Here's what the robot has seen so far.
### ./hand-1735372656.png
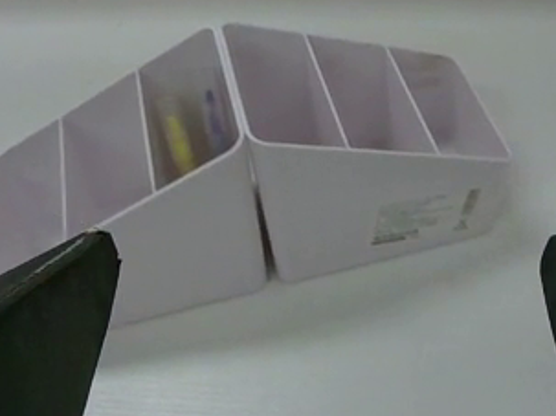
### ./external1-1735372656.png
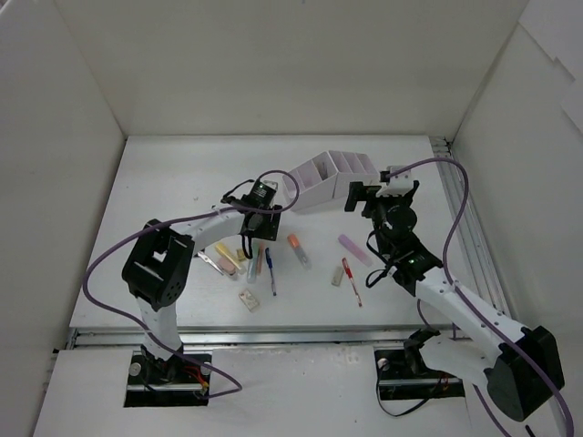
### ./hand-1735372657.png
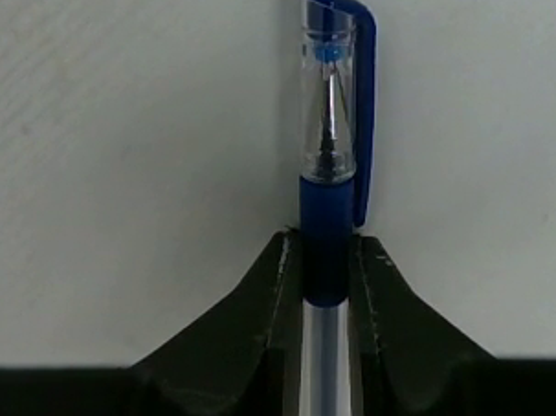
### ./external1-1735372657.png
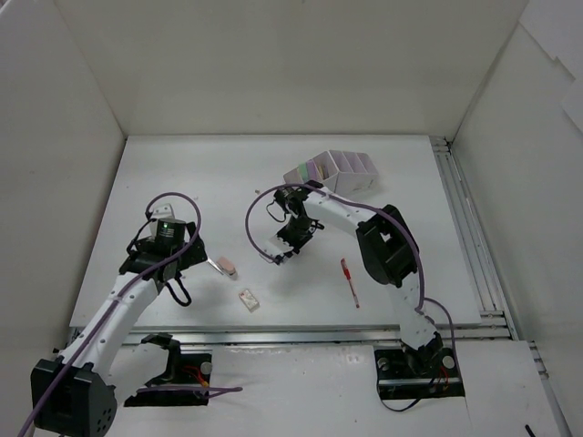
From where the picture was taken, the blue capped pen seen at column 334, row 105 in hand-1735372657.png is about 12.7 centimeters away.
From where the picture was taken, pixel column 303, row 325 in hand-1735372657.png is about 15.6 centimeters away.
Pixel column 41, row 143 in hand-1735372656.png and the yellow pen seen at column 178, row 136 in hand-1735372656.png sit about 8.2 centimeters from each other.
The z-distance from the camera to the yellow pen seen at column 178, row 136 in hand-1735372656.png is 42.3 centimeters.
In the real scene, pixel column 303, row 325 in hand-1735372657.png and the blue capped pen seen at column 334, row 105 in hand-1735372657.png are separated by 5.2 centimeters, point to point.
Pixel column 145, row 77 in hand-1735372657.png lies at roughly 12.8 centimeters from the camera.
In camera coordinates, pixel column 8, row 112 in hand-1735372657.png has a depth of 13.1 centimeters.
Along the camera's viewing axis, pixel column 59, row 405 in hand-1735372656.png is 12.8 centimeters out.
